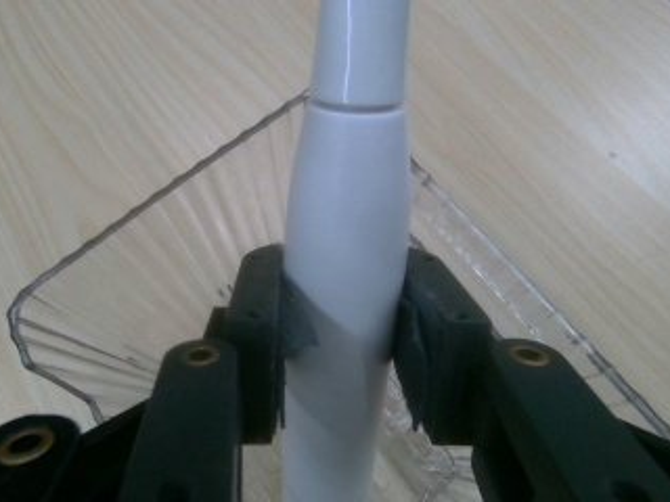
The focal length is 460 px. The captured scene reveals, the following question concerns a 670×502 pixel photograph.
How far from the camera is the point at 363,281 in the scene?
85 millimetres

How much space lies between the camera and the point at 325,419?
97mm

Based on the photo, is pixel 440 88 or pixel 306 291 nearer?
pixel 306 291

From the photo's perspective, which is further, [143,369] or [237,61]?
[237,61]

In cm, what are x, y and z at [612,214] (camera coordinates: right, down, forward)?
(13.3, -1.8, 23.1)

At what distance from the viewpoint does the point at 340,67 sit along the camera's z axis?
0.073 meters

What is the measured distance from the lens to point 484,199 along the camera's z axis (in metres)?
0.231

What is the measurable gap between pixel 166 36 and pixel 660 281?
290 mm

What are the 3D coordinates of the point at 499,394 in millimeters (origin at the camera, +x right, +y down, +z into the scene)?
(24, 21, 68)

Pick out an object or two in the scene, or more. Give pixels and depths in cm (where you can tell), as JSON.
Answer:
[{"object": "ribbed clear box", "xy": [124, 304]}, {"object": "white handle", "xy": [348, 239], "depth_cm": 8.2}]

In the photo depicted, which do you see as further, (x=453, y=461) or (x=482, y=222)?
(x=482, y=222)

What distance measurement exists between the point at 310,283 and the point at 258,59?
0.215 meters

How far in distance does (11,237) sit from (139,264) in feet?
0.225

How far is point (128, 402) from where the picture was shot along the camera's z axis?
0.184 metres

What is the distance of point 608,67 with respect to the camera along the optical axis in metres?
0.267

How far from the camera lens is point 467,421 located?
3.12 inches

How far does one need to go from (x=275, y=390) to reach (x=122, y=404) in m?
0.140

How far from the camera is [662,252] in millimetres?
224
